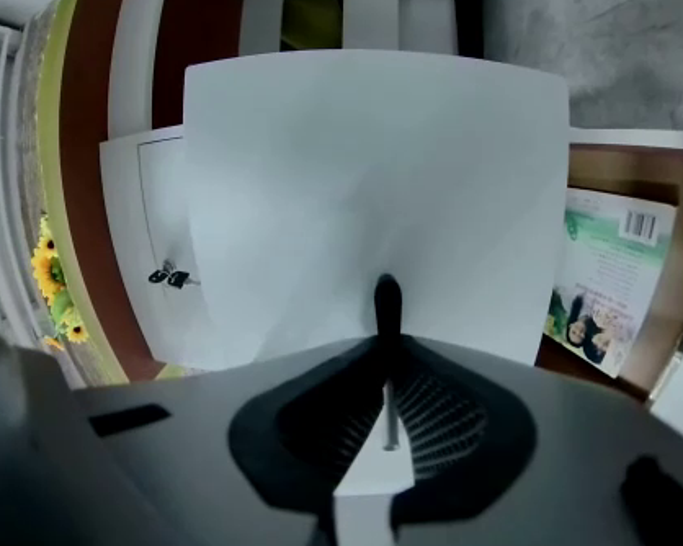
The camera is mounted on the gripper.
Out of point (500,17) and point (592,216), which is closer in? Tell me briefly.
That's point (592,216).

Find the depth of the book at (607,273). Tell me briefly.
Its depth is about 18.3 centimetres.

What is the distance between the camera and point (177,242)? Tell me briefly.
Somewhere near 27.4 centimetres.

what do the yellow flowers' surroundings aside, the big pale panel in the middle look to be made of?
It looks like a smooth, white-painted or laminated board.

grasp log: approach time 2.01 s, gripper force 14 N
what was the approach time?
2.01 s

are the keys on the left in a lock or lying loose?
they look to be hanging from a lock

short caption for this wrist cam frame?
Gripper facing a plain white panel

